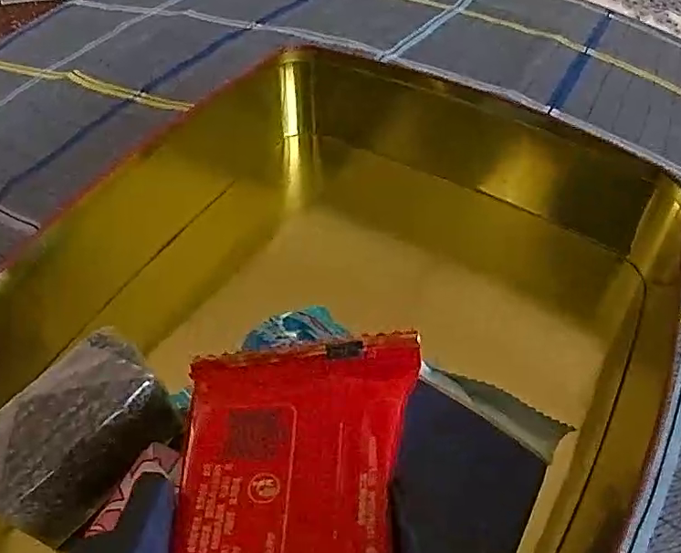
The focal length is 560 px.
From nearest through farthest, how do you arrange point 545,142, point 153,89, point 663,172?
point 663,172
point 545,142
point 153,89

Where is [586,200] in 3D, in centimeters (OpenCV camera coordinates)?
(9.7, -3.1, 20.5)

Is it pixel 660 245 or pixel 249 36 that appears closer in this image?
pixel 660 245

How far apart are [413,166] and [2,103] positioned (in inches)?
10.68

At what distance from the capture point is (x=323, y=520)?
101 mm

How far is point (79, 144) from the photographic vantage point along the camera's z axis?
26.9 centimetres

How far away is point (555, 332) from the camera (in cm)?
19.1

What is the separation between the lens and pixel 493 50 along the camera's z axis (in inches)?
13.27

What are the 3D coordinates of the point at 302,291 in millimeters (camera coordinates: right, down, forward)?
(-14, 5, 203)

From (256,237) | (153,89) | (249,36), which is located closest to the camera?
(256,237)

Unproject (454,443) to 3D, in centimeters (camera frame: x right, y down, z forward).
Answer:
(3.0, 4.2, 13.6)

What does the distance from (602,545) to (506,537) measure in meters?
0.030

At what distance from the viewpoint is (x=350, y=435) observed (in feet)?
0.378

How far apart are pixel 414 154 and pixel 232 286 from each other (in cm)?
9.8

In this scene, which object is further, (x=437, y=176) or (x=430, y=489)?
(x=437, y=176)

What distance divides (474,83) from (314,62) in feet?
0.387

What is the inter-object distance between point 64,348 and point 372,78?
160mm

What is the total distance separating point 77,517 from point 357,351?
3.46 inches

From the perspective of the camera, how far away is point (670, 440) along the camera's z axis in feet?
0.530

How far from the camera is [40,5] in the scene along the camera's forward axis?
139.6cm

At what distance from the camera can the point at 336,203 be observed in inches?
9.17

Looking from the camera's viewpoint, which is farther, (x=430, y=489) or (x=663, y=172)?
(x=663, y=172)

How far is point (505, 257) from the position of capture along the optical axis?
0.213 metres
